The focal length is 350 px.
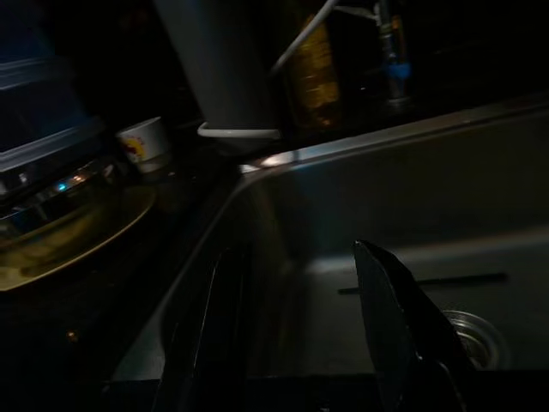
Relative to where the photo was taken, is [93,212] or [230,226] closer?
[93,212]

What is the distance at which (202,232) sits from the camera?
1.306 feet

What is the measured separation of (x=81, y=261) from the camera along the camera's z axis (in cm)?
32.9

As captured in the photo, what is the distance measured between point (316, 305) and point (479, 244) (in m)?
0.250

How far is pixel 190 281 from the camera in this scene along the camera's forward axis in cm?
34.5

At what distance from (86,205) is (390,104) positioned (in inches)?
16.48

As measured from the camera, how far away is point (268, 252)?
51.8cm

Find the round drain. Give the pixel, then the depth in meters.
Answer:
(473, 337), 0.394 meters

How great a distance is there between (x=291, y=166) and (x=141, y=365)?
1.074ft

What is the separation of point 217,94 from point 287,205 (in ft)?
0.620

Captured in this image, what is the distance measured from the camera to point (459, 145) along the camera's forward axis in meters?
0.446

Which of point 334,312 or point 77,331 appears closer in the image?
point 77,331

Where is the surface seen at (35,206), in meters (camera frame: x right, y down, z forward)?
(-0.214, 0.008, 0.311)

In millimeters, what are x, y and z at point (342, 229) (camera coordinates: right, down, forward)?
(106, 48, 529)

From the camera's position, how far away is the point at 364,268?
4.15 inches

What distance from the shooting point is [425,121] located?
463mm

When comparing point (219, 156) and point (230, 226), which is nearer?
point (230, 226)

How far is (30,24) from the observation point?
544 millimetres
